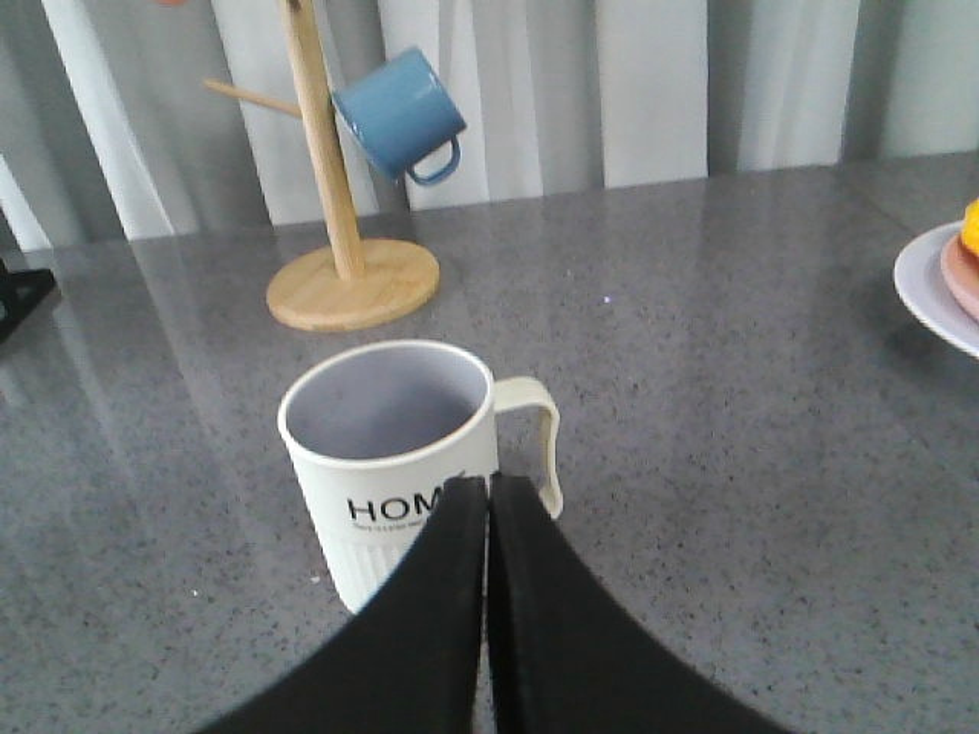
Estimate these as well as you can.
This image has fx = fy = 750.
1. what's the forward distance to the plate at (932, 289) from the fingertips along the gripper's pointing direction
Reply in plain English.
Along the gripper's pointing direction, the plate at (932, 289) lies ahead of the fingertips by 31.1 centimetres.
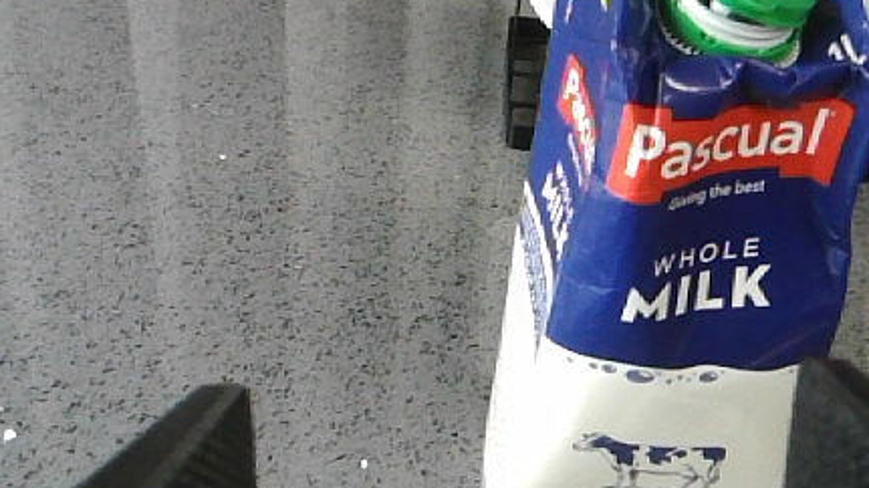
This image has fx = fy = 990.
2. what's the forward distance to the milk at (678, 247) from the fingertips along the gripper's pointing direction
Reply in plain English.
Along the gripper's pointing direction, the milk at (678, 247) lies ahead of the fingertips by 9.3 centimetres.
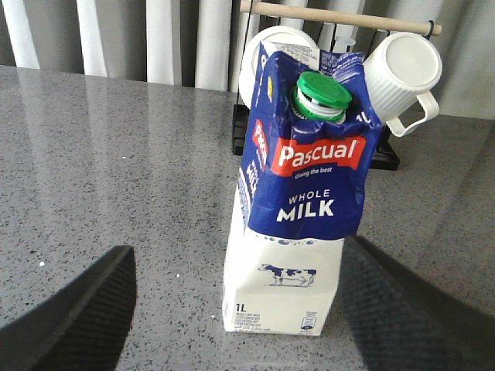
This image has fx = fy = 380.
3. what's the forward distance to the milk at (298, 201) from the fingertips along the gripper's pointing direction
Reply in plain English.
Along the gripper's pointing direction, the milk at (298, 201) lies ahead of the fingertips by 9.4 centimetres.
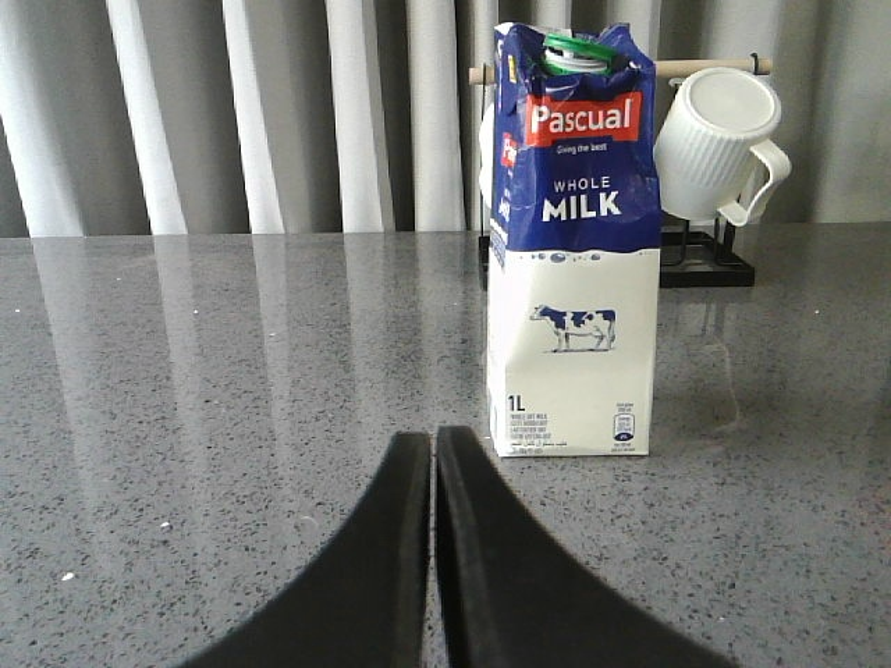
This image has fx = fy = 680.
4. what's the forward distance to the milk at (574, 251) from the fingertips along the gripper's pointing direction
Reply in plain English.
Along the gripper's pointing direction, the milk at (574, 251) lies ahead of the fingertips by 18.4 centimetres.
